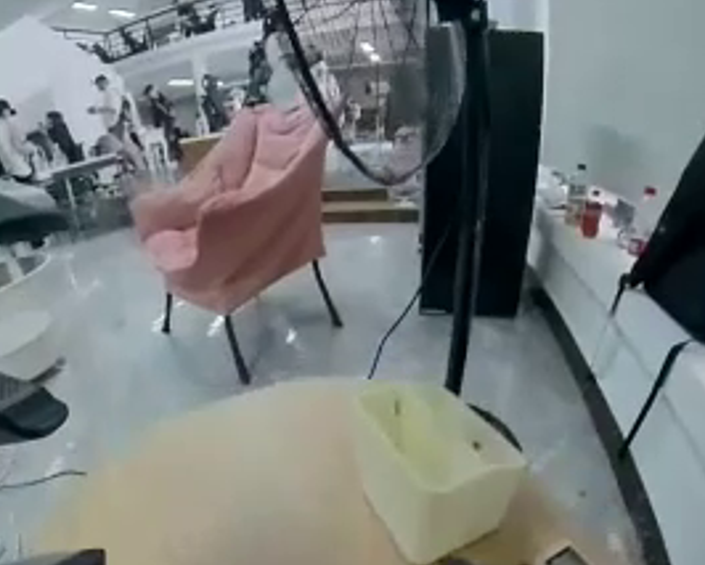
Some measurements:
### How much further away from here is the spot at (557, 415) than the spot at (41, 226)? I need it in cm. Return JSON.
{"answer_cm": 105.7}

### Out of the spot at (173, 194) and the spot at (542, 226), which is closer in? Return JSON.
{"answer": "spot at (173, 194)"}

### From this vantage point, how far off is the spot at (208, 210)? I need it in cm. Return JSON.
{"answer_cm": 114.4}

